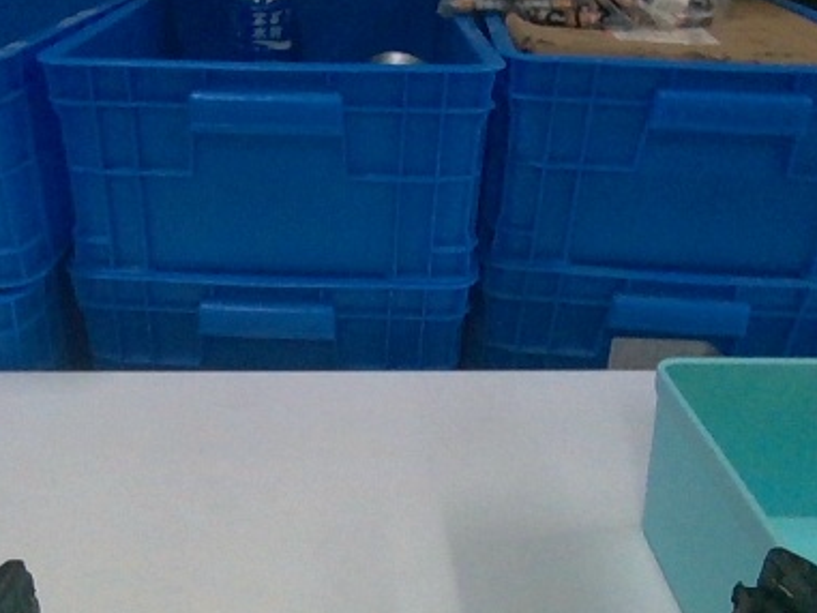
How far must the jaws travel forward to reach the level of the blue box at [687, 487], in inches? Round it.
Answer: 10
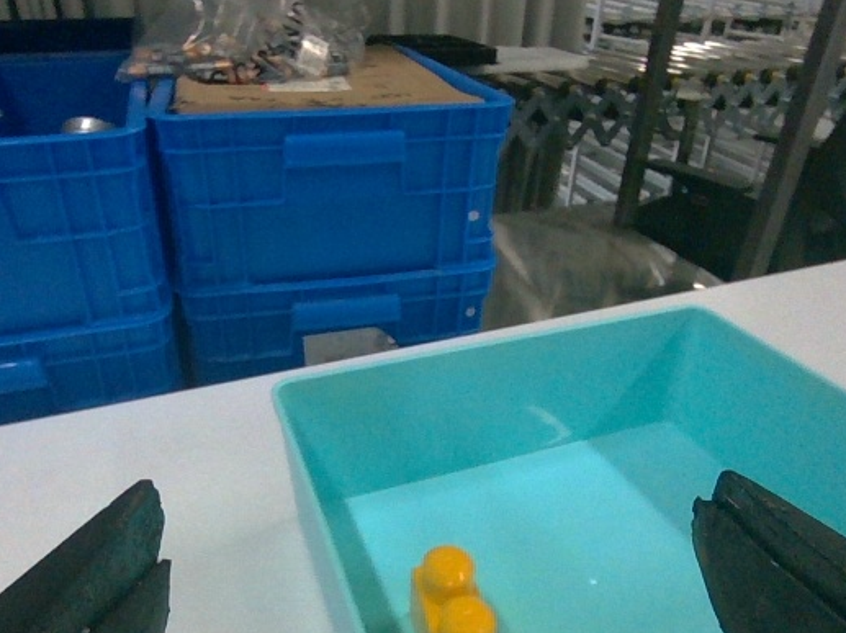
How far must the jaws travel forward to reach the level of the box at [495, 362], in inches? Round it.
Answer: 12
